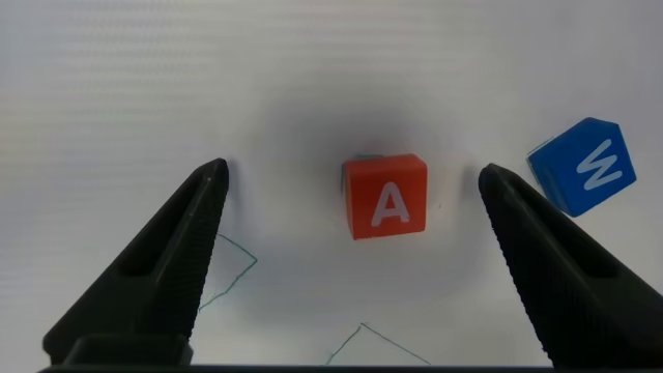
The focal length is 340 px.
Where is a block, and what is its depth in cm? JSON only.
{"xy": [581, 165], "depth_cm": 13.3}
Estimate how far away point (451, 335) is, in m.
0.182
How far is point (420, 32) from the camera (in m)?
0.122
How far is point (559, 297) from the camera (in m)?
0.077
